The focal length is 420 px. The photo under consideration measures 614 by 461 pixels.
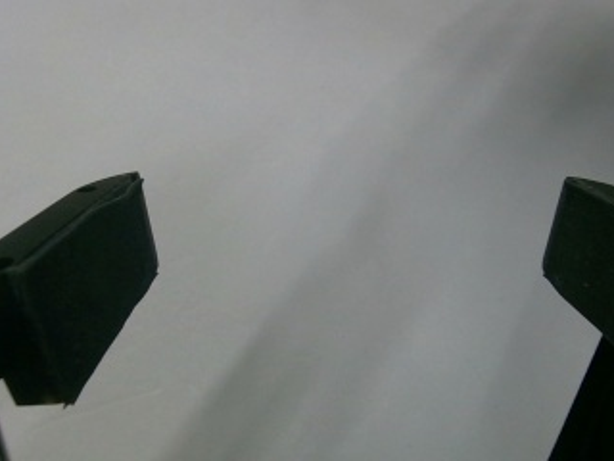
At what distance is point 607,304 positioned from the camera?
77 millimetres

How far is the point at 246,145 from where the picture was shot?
195 millimetres

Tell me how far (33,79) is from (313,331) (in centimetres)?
18.4

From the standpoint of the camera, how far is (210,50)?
0.224 m

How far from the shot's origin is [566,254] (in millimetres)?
87

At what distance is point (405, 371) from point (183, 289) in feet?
0.291

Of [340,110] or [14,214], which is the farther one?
[340,110]

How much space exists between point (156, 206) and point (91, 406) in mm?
78

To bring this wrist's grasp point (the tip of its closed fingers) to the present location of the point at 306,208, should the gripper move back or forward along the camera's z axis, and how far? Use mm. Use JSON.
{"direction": "forward", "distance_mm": 73}

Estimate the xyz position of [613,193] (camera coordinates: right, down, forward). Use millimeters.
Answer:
(61, -7, 79)

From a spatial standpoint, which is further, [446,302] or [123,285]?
[446,302]

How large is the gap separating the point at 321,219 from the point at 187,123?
0.081 meters

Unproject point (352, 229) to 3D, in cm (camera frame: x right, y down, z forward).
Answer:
(1.9, 0.0, 17.6)

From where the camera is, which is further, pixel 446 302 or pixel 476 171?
pixel 476 171

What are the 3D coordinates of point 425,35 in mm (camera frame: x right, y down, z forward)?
(69, -114, 240)

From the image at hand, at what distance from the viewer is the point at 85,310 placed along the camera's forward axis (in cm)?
6.9

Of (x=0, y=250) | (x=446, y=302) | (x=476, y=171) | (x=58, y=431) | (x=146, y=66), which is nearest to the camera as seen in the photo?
(x=0, y=250)

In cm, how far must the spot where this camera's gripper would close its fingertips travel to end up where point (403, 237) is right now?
7.6

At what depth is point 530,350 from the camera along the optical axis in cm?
15.5

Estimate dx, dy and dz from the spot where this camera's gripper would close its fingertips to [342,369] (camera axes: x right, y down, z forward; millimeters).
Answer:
(3, 55, 42)

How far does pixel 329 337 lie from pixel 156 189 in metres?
0.097

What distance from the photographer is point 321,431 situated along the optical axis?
140 mm

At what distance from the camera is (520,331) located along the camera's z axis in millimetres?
158

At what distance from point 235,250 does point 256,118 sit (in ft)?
0.234

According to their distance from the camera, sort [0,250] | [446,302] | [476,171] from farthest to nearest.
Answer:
[476,171]
[446,302]
[0,250]

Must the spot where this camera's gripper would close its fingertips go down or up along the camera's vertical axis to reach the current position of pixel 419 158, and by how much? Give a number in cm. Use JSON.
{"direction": "up", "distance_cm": 3.0}

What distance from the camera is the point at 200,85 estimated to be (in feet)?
0.695
